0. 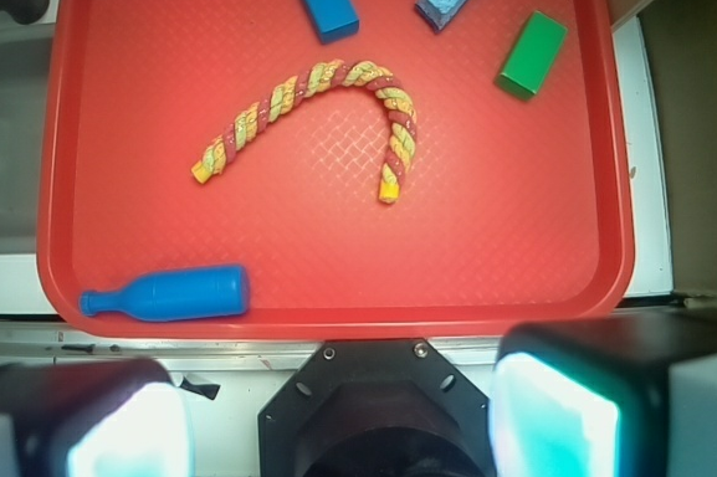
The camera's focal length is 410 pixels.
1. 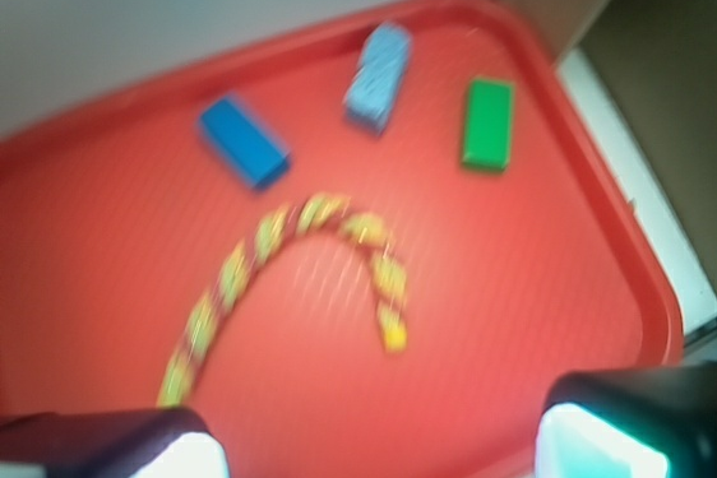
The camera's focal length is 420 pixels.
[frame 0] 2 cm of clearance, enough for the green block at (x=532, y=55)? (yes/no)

No.

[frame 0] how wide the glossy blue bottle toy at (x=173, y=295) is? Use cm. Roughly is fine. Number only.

3

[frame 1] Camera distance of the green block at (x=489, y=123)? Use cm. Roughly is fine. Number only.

27

